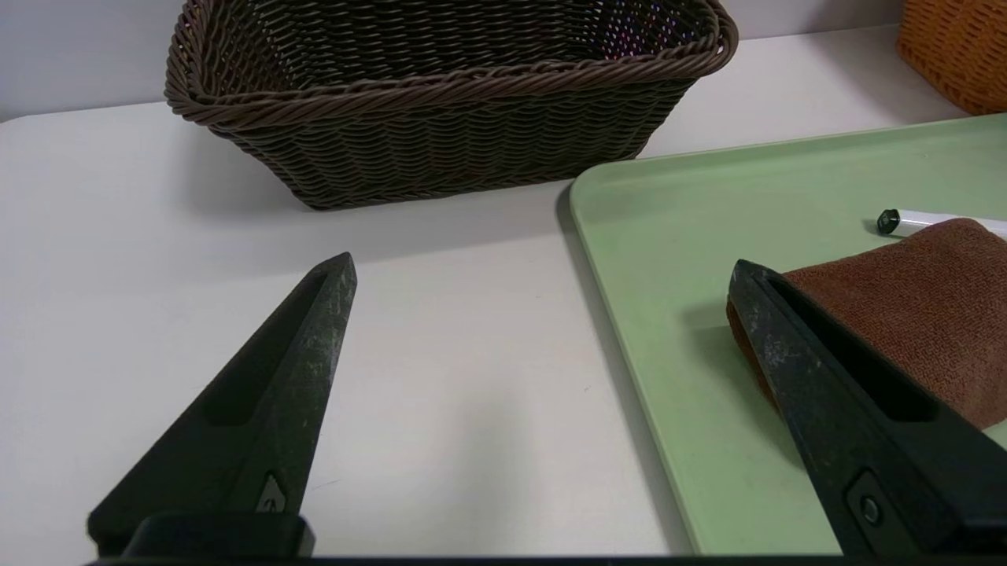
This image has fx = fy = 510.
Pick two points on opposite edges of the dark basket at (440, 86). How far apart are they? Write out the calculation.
Actual size ≈ 26.4 cm
Edges: (169, 105), (674, 105)
Size in pixels = 674 - 169 = 505 px
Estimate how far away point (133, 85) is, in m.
0.408
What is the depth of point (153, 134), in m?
0.395
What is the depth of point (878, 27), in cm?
47.7
